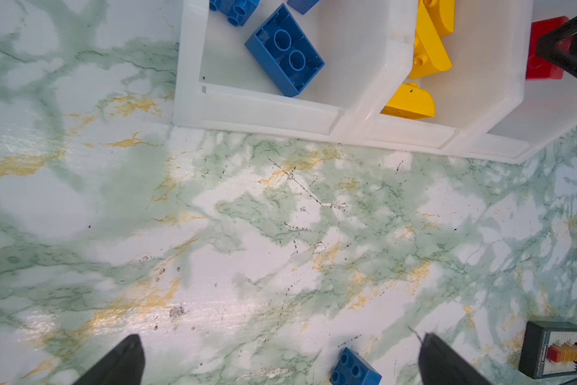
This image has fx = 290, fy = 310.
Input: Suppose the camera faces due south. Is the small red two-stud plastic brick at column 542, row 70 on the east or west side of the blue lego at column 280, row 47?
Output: west
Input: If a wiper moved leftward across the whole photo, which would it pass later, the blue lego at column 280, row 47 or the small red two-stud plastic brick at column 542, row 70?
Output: the blue lego
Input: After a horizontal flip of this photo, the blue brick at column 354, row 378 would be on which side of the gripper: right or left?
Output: left
